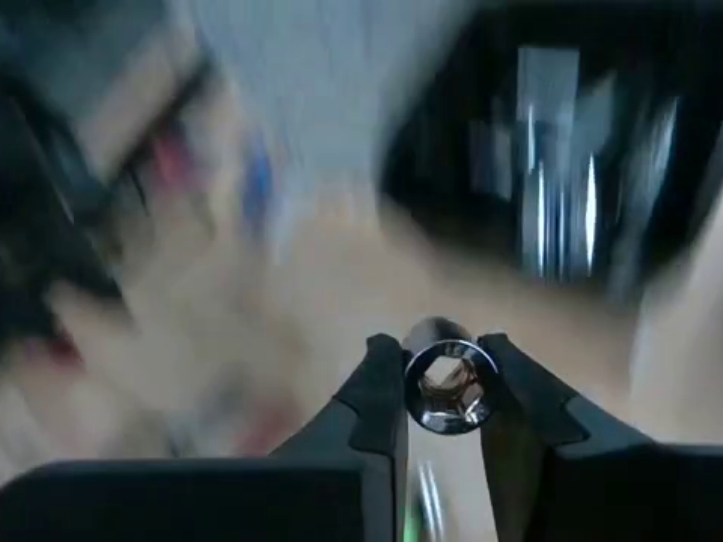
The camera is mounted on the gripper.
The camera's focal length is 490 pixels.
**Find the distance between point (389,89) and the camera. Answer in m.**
0.293 metres

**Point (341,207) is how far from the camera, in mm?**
480 millimetres

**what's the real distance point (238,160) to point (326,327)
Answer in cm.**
26.1 centimetres

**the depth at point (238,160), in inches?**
22.8 inches

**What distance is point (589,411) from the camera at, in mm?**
68 millimetres

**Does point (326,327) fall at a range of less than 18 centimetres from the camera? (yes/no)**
no

